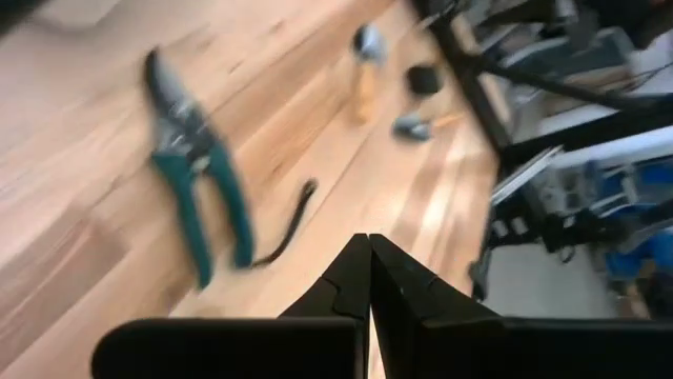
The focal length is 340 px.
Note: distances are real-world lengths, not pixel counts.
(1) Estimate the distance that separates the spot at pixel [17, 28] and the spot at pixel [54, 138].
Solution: Looks like 2.8 in.
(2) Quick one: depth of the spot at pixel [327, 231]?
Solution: 14.8 in or so.
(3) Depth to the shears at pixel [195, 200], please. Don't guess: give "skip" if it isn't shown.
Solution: 10.0 in, roughly.
